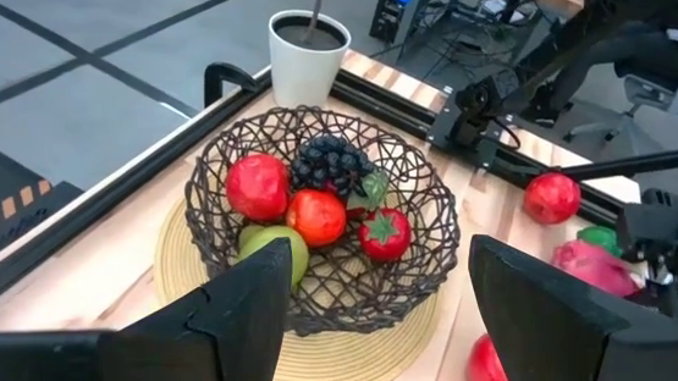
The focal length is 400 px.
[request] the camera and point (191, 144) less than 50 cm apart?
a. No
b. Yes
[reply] a.
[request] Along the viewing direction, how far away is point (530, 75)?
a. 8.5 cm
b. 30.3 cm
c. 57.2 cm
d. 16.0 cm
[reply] c.
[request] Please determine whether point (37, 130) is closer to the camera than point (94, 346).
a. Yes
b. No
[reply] b.
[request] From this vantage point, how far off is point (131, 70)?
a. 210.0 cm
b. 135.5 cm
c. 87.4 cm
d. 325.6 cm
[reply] a.
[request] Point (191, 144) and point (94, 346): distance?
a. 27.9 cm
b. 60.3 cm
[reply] b.
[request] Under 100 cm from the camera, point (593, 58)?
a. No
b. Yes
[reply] a.
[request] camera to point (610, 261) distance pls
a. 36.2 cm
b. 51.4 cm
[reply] b.
